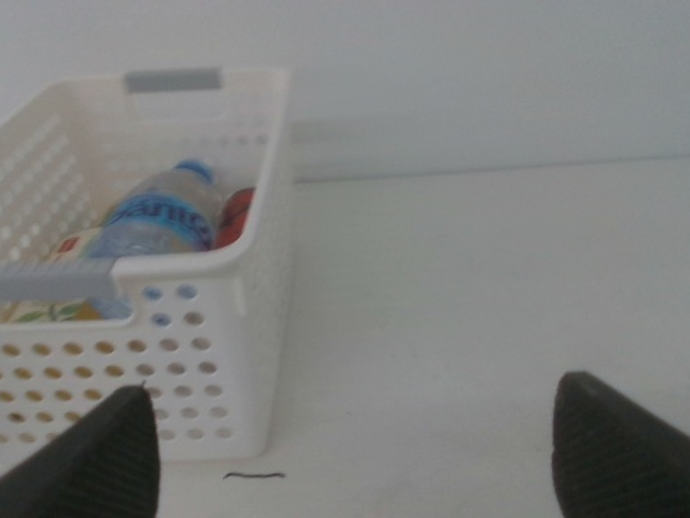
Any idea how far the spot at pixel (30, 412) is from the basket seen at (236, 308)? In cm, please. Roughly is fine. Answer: 13 cm
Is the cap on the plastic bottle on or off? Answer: On
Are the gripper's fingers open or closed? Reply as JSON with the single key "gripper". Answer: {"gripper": "open"}
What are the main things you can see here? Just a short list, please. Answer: White basket, plastic bottle, red item, printed package, dark gripper fingers
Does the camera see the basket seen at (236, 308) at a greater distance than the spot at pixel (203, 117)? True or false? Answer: false
